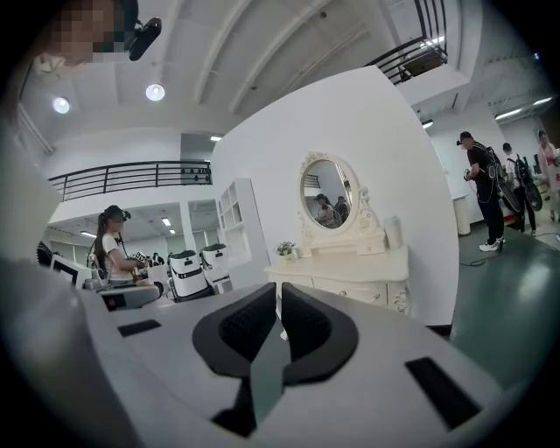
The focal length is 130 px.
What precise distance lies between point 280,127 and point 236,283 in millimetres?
1867

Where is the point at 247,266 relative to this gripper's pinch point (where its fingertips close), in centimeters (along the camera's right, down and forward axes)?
(-42.0, 52.0, 149.0)

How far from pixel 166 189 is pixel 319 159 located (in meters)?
3.862

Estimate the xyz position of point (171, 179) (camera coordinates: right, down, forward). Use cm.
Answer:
(-317.4, -119.6, 308.6)

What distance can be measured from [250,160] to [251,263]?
1.445m

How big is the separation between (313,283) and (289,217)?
30.90 inches

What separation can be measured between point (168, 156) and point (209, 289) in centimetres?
409.8

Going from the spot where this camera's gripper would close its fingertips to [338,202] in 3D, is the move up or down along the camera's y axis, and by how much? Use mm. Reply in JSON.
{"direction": "up", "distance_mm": 196}

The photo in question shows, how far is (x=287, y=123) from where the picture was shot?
118.3 cm

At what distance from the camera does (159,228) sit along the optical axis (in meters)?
3.438

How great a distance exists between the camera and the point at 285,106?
1.161 metres

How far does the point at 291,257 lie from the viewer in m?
1.061

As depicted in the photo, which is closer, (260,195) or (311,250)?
(311,250)

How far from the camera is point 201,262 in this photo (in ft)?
9.138

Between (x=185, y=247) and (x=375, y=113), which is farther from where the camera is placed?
(x=185, y=247)

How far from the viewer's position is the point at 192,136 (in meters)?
3.832

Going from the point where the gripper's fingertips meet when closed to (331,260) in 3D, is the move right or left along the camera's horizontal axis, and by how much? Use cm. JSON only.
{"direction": "right", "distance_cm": 34.9}

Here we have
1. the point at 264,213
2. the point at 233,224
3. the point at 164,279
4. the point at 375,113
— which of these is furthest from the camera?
the point at 164,279

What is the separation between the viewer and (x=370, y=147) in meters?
0.699

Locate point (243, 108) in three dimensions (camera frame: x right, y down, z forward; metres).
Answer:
(-1.496, -4.542, 4.251)

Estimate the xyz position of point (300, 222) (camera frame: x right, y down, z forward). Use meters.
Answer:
(0.186, 0.015, 1.246)

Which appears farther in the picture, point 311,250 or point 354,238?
point 311,250

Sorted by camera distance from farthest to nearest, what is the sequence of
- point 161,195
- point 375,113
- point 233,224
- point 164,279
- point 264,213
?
point 161,195 → point 164,279 → point 233,224 → point 264,213 → point 375,113

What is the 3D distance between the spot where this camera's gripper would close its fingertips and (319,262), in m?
0.851

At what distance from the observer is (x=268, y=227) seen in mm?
1682

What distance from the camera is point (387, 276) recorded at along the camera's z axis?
41.7cm

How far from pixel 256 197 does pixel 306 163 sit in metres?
0.936
